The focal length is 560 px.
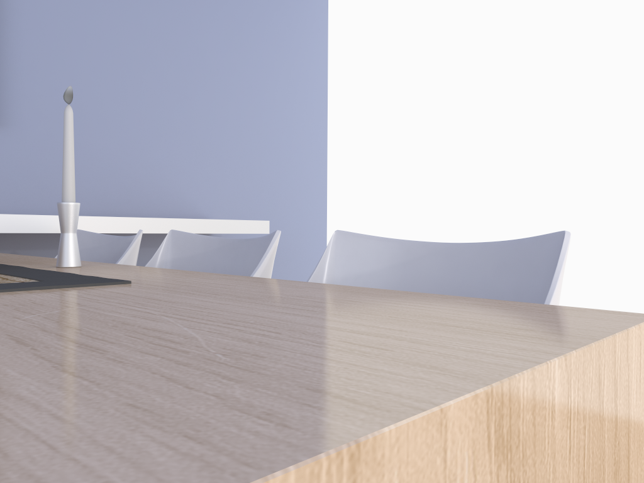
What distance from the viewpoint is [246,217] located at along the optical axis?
3114 millimetres

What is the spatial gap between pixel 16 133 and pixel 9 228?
0.62 meters

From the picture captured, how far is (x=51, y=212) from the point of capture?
236 cm

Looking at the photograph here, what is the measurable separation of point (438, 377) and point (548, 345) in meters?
0.12

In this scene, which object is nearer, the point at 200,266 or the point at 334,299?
the point at 334,299

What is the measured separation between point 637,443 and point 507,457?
231mm

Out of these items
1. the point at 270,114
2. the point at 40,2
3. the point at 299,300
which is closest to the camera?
the point at 299,300

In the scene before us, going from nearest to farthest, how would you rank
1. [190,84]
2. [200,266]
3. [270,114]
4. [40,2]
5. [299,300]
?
[299,300], [200,266], [40,2], [190,84], [270,114]

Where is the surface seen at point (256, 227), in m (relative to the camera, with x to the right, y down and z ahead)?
(-0.30, -0.07, 2.57)

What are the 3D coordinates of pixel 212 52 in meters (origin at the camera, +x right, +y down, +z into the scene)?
(-0.57, -0.99, 2.93)

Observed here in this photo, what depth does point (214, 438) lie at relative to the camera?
0.62 feet

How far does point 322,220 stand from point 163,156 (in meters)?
1.17

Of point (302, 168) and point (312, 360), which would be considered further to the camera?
point (302, 168)

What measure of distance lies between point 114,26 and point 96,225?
1.06m

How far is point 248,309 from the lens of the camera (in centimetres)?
50

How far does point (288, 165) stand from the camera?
131 inches

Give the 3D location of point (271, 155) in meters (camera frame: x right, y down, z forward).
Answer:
(-0.29, -0.50, 3.24)

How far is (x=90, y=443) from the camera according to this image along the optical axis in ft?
0.60

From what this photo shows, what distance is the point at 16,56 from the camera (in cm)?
225

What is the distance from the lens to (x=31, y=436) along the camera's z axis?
0.62 feet

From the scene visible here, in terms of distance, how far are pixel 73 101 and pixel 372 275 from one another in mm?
1938

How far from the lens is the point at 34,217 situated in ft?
6.16

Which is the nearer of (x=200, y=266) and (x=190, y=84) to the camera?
(x=200, y=266)
